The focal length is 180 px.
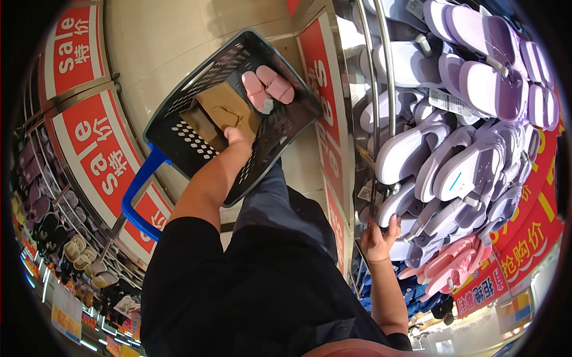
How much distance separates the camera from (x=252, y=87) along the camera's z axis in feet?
2.741

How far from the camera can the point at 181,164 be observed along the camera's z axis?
1.643 ft

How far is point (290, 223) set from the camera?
536 millimetres

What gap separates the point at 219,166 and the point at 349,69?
0.336 meters

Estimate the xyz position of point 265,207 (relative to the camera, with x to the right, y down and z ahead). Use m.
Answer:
(-0.074, 0.086, 0.534)

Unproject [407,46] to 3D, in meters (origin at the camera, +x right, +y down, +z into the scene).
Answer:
(0.199, -0.225, 0.202)

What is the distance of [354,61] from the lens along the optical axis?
0.289m

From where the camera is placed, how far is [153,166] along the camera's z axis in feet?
1.366

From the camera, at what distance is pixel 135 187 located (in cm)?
34.5

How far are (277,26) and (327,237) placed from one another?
44.65 inches

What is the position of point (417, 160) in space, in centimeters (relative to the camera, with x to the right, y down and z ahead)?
(23.6, -3.3, 28.1)

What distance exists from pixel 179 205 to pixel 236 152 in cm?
21.9

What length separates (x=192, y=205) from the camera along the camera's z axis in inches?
10.70

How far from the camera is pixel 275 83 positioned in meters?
0.793

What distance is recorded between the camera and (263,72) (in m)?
0.786
